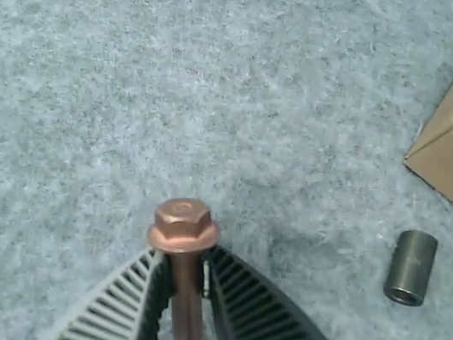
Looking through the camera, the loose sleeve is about 7.4 inches away.
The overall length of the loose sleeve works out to 1.5 inches.
